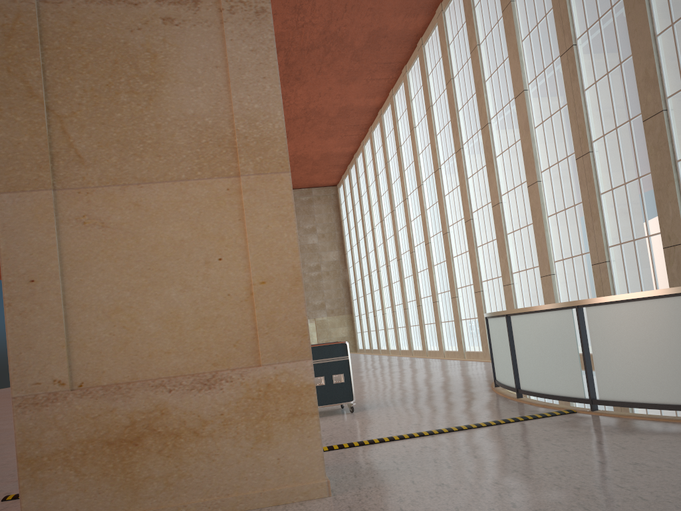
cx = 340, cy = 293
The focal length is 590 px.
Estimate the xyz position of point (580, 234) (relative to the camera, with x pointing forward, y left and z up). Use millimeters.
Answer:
(19767, -8053, 2000)

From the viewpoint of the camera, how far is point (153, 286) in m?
6.18

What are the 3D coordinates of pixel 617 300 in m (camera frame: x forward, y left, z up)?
(8.52, -4.01, -0.09)

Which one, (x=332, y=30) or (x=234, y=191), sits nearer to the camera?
(x=234, y=191)

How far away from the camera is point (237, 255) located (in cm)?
634

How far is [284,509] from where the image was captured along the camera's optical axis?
5949 mm

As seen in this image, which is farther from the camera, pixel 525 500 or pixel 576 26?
pixel 576 26

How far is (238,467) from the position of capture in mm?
6122

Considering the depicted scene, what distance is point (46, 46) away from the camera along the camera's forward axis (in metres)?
6.22

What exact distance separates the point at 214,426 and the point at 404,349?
124ft

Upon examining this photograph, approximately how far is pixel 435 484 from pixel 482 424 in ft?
10.4

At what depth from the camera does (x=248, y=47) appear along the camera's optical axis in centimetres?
653

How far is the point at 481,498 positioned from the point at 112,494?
11.9 feet

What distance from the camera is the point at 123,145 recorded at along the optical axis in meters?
6.26

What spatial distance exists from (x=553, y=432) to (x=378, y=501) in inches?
135

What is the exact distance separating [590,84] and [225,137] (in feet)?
51.6

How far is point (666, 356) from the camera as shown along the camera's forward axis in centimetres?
798

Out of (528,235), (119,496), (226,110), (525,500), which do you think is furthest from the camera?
(528,235)

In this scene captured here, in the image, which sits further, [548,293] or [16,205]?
[548,293]

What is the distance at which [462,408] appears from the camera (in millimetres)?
11341

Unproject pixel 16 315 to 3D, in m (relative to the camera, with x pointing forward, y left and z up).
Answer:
(5.91, 3.25, -0.21)

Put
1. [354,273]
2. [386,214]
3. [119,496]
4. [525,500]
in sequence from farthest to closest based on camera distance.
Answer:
[354,273]
[386,214]
[119,496]
[525,500]

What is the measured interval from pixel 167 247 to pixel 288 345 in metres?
1.66
